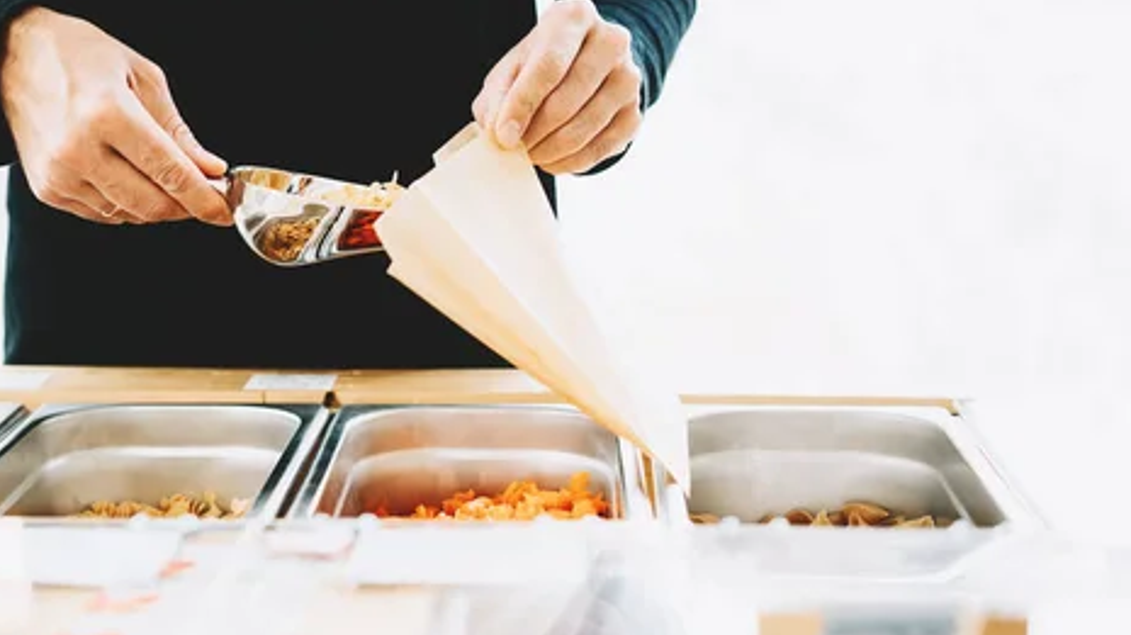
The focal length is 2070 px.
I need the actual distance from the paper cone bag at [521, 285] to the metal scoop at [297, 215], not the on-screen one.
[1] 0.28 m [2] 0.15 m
[2] 0.15 m
